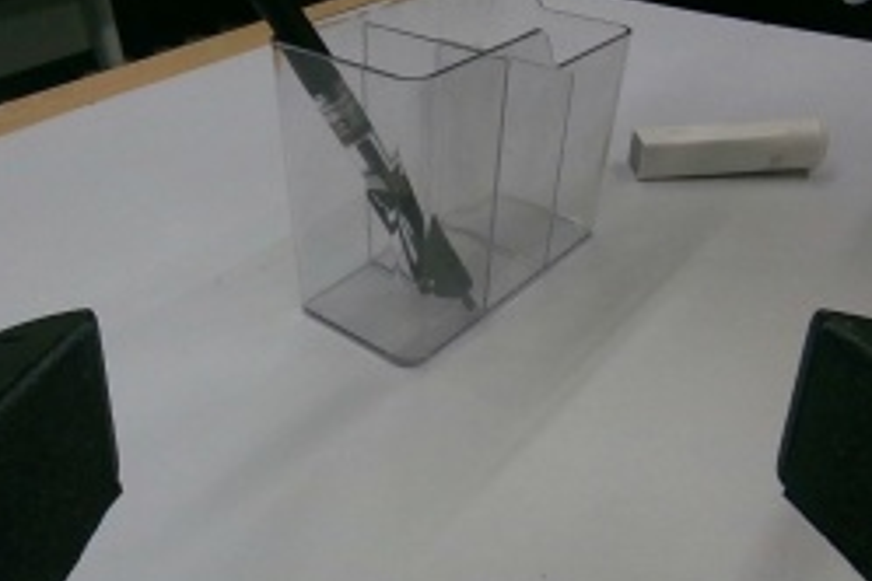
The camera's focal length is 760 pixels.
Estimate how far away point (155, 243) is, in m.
0.336
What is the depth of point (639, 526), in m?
0.216
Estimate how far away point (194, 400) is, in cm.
25.9
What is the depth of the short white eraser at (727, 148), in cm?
36.0
